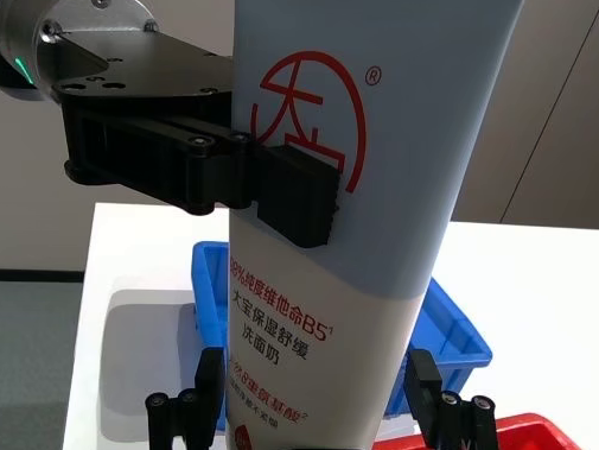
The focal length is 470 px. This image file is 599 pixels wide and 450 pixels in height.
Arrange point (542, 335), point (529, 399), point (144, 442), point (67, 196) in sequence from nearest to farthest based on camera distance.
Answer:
point (144, 442)
point (529, 399)
point (542, 335)
point (67, 196)

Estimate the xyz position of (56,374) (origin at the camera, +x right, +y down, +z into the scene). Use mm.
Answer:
(-612, 377, 1142)

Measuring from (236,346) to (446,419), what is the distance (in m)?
0.068

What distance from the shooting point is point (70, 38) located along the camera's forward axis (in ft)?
0.593

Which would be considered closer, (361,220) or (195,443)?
(361,220)

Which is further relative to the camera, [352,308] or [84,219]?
[84,219]

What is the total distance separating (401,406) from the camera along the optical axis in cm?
40.0

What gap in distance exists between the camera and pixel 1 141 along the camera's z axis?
3.995ft

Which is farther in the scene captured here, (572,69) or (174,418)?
(572,69)

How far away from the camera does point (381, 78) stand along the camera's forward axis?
92 millimetres

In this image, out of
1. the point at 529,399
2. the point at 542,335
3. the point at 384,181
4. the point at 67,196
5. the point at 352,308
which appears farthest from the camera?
the point at 67,196

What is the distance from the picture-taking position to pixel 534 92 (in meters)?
1.512

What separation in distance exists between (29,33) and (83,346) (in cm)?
29.5

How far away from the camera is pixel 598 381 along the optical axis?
1.689 ft

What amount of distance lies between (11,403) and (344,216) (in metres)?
1.237

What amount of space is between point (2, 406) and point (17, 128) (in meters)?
0.698

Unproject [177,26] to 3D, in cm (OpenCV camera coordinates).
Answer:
(-30.5, -49.5, 116.4)

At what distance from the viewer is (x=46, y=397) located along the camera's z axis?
1079 mm

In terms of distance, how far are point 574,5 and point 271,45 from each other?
164.2 centimetres

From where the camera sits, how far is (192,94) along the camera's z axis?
128mm

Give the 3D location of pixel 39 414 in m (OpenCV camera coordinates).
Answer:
(-0.596, 0.436, 1.035)

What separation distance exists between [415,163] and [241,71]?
0.176 feet

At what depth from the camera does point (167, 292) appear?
19.56 inches
